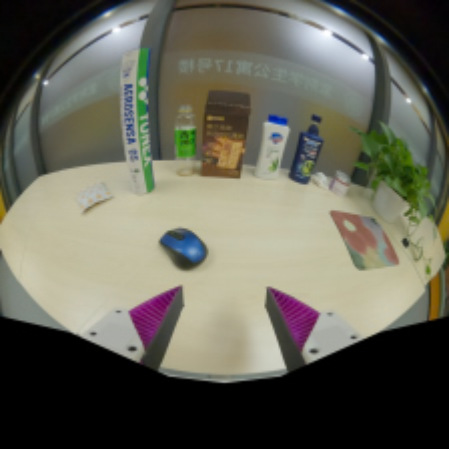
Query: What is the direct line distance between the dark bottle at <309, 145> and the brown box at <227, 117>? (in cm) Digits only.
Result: 25.7
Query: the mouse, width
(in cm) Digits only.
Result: 5.3
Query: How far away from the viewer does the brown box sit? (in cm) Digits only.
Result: 38.5
